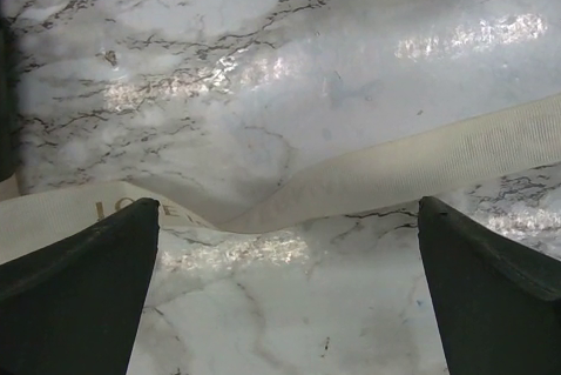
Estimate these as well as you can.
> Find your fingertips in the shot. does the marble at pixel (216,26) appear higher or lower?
In the shot, the marble at pixel (216,26) appears higher than the fingertips.
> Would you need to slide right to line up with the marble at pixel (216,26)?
No.
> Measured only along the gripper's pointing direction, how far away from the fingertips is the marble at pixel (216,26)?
That'd be 8.3 cm.
